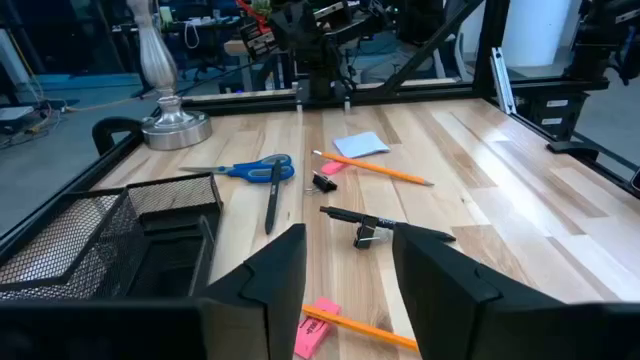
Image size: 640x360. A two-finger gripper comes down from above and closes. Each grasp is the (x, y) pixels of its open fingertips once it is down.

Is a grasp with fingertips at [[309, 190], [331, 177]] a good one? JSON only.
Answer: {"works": true}

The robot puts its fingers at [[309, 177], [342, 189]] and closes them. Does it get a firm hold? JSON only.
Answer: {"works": true}

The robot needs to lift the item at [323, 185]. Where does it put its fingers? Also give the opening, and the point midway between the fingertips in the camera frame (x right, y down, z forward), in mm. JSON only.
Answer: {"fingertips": [[309, 179], [337, 191]], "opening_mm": 52, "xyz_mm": [2, 2, 444]}

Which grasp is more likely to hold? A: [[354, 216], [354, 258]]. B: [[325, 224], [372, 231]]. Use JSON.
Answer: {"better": "A", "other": "too_narrow"}

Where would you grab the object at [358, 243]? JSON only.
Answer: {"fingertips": [[315, 225], [392, 236]]}

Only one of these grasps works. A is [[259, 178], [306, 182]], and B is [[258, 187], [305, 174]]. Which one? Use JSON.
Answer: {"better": "B", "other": "finger_hits_object"}

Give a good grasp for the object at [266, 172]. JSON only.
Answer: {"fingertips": [[263, 188], [302, 175]]}

